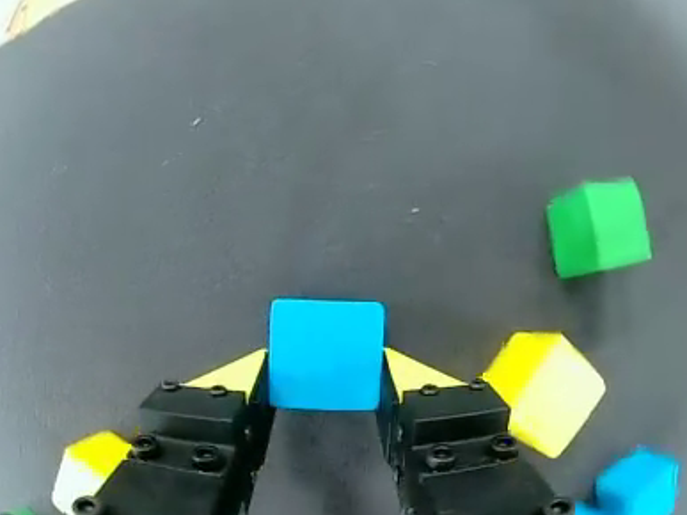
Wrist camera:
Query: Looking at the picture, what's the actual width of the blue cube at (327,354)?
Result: 2.9 cm.
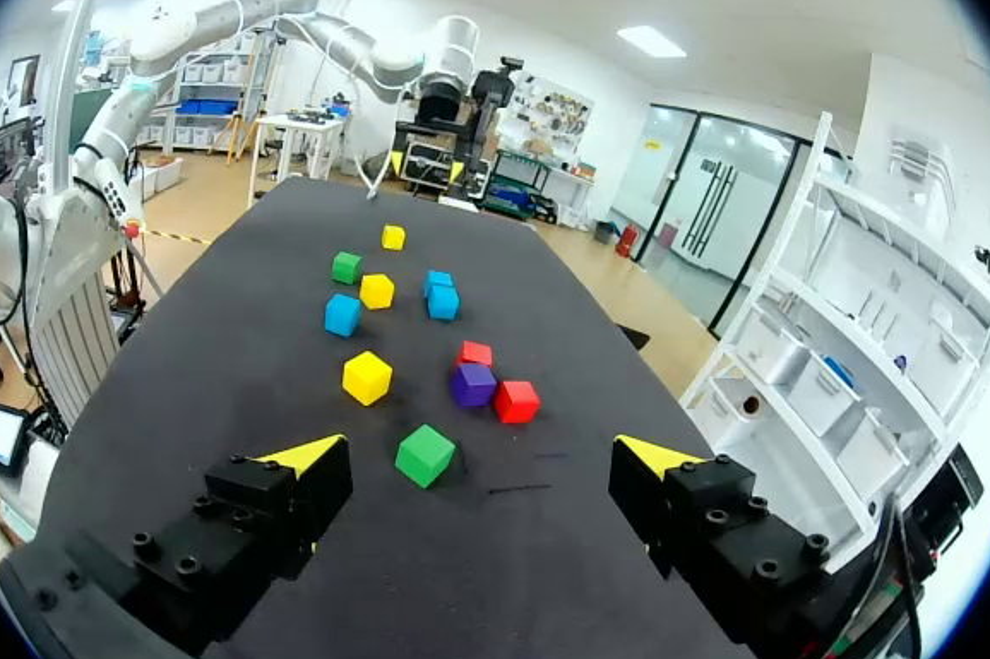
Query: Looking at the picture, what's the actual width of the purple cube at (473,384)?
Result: 4.0 cm.
